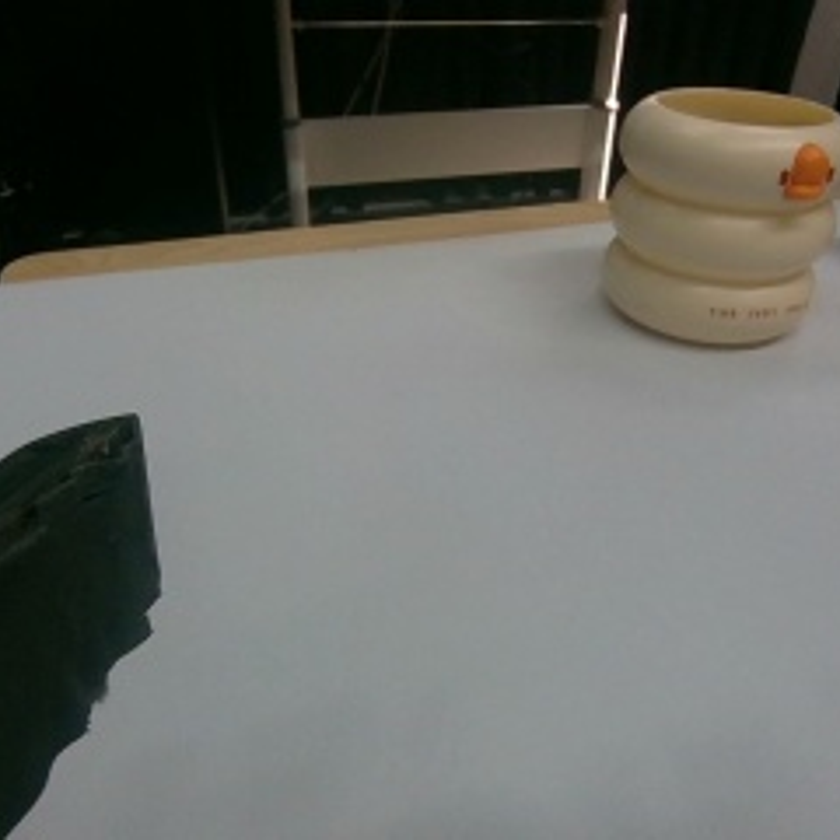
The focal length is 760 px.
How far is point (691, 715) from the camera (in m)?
0.195
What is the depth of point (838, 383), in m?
0.336
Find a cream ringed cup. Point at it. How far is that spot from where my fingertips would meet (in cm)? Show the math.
Where the fingertips would meet: pixel (519, 470), depth ≈ 11.4 cm
Cream ringed cup: pixel (726, 222), depth ≈ 32.3 cm
Forward = object depth - fingertip depth = 32.3 - 11.4 = 20.9 cm
Right of the fingertips ≈ 10.6 cm
Down from the fingertips ≈ -9.2 cm
Straight-line distance = sqrt(forward^2 + right^2 + down^2) = sqrt(20.9^2 + 10.6^2 + (-9.2)^2) = 25.2 cm
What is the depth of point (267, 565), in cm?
23.4
